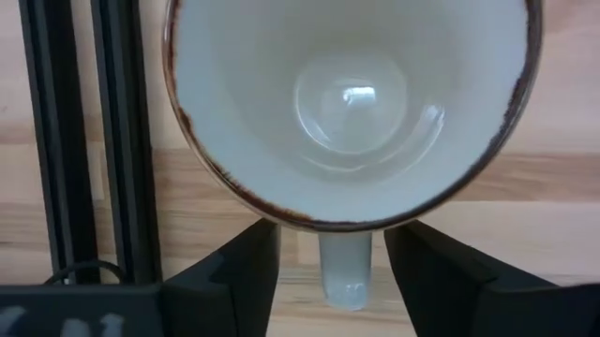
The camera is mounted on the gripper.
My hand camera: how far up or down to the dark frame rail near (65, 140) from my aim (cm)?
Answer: Looks like 0.5 centimeters up.
